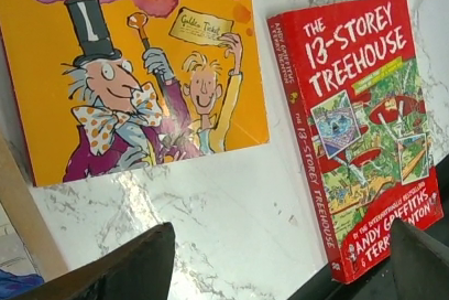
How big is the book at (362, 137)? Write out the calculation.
True size ≈ 19.7 cm
Edge pixels: (336, 3), (386, 258)
Size in pixels = √((386 − 336)² + (258 − 3)²) = 260 px
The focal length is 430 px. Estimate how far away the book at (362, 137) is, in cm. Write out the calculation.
Distance = focal length × true size / size in pixels = 430 × 19.7 / 260 = 32.6 cm
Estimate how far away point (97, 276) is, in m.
0.096
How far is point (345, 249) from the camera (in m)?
0.318
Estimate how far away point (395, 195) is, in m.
0.351
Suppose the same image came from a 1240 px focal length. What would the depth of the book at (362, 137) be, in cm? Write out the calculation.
Distance = focal length × true size / size in pixels = 1240 × 19.7 / 260 = 94.0 cm
